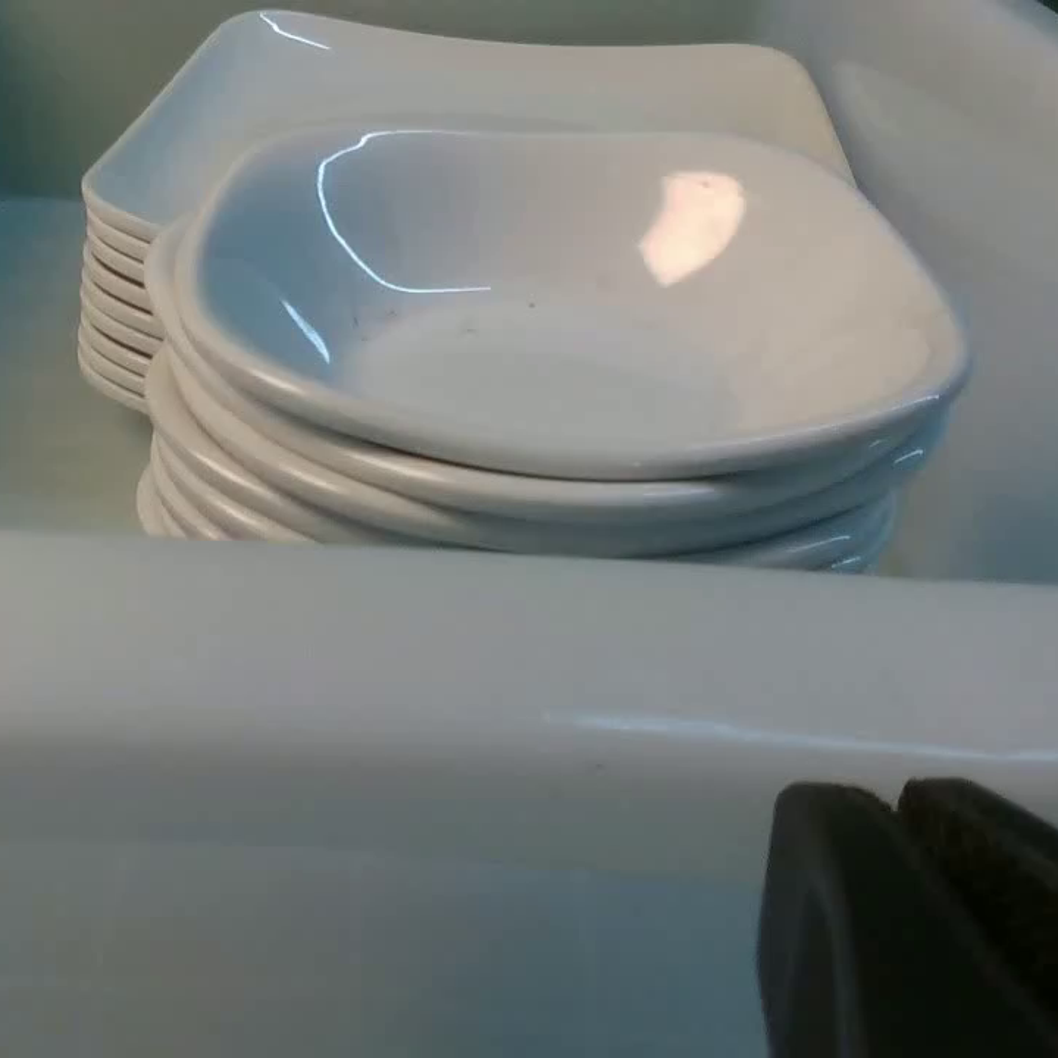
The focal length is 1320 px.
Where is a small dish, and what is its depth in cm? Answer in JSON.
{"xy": [554, 306], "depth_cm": 25.7}
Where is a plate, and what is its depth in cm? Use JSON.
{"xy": [293, 71], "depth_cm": 48.4}
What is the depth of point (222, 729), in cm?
13.2
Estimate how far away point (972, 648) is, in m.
0.142
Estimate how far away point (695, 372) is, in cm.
23.5
